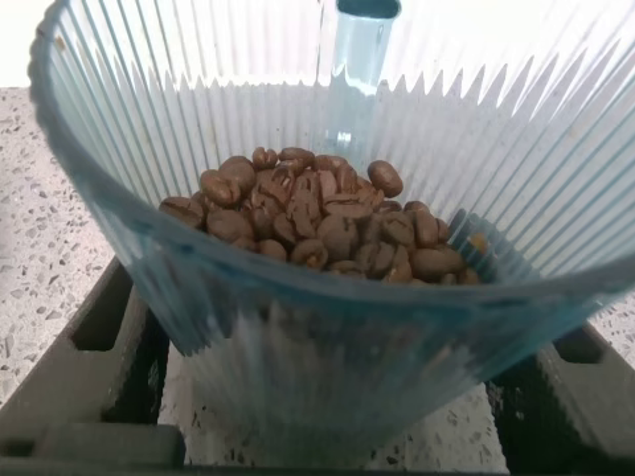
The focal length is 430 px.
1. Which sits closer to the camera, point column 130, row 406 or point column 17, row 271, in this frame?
point column 130, row 406
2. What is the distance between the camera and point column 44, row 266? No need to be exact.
about 15cm
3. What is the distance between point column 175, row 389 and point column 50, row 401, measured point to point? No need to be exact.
about 7cm
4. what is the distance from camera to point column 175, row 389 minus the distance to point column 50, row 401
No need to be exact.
about 6cm
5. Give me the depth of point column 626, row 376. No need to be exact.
about 8cm
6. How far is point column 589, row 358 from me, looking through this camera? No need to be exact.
about 8cm
